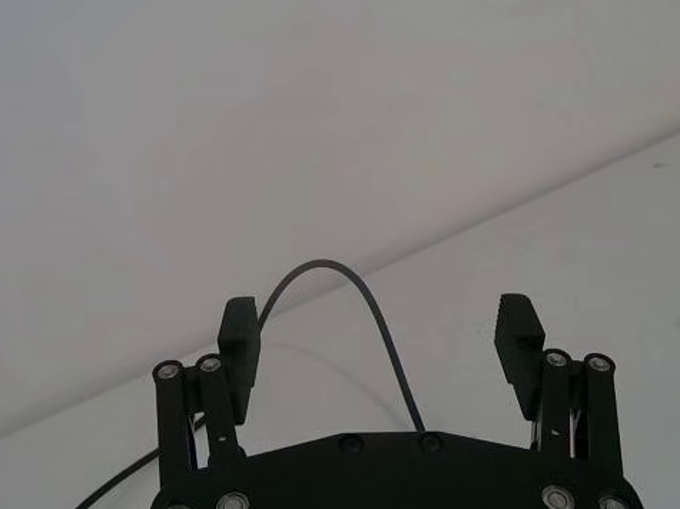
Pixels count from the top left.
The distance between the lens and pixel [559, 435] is 13.2 centimeters.
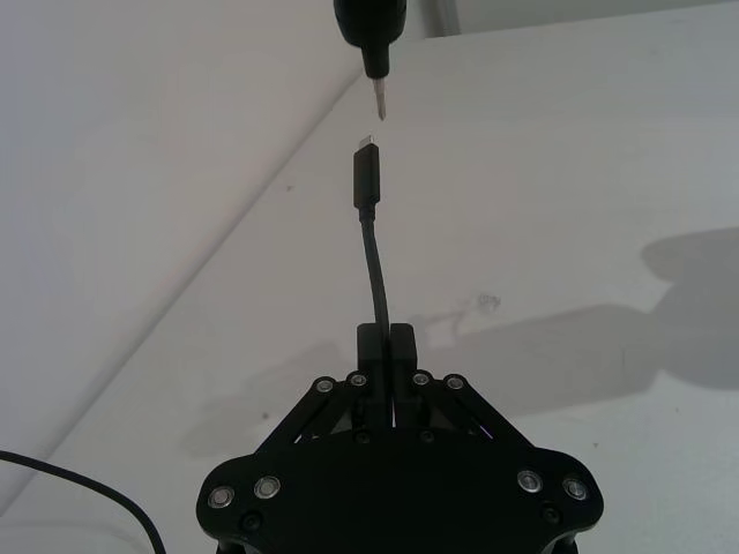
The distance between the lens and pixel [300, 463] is 11.0 centimeters.
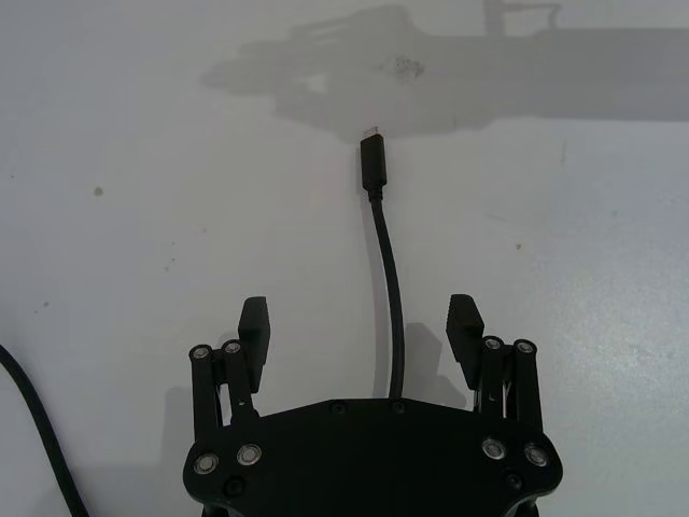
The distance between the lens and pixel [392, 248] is 20.9 centimeters.
